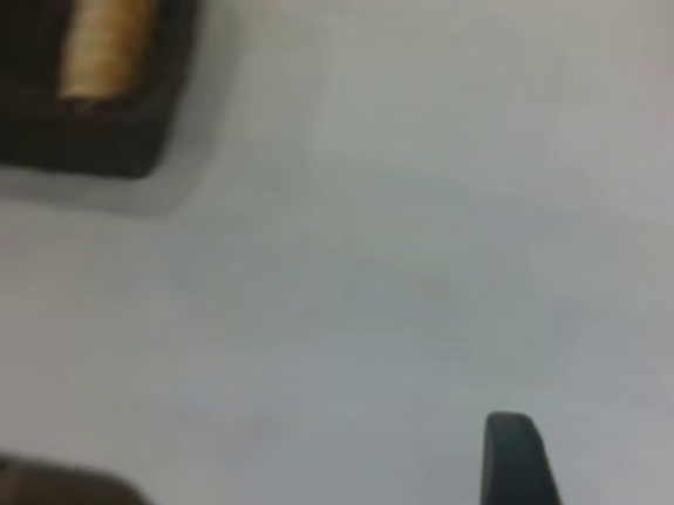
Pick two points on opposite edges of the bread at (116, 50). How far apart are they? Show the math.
Physical size ≈ 5.6 cm
Opposite edges: (64, 44), (145, 54)
Size in pixels = √((145 - 64)² + (54 - 44)²) = 82 px
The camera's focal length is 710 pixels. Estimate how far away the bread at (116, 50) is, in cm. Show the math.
Depth = focal length × physical size / size in pixels = 710 × 5.6 / 82 = 48.5 cm
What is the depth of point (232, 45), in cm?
54.7
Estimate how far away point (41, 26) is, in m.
0.517
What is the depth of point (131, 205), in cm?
48.3
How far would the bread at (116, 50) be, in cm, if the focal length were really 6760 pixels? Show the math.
Depth = focal length × physical size / size in pixels = 6760 × 5.6 / 82 = 461.7 cm
